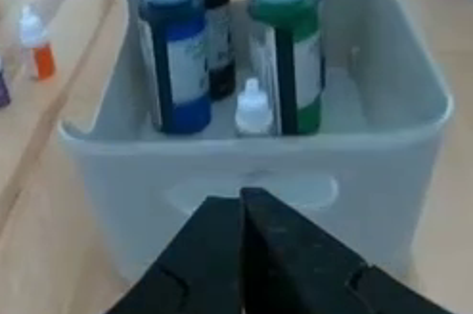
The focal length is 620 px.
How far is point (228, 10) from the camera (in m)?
0.339
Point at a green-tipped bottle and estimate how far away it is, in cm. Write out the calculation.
Location: (284, 33)
Edges: (252, 20), (317, 16)
Size in pixels = sqrt((317 - 252)**2 + (20 - 16)**2) = 65 px
Physical size ~ 3.1 cm
Depth = focal length * physical size / size in pixels = 620 * 3.1 / 65 = 29.6 cm
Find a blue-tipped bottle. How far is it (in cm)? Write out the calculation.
Location: (169, 12)
Edges: (138, 22), (205, 19)
Size in pixels = sqrt((205 - 138)**2 + (22 - 19)**2) = 67 px
Physical size ~ 3.3 cm
Depth = focal length * physical size / size in pixels = 620 * 3.3 / 67 = 30.5 cm
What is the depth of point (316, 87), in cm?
31.6
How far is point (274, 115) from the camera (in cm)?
31.5
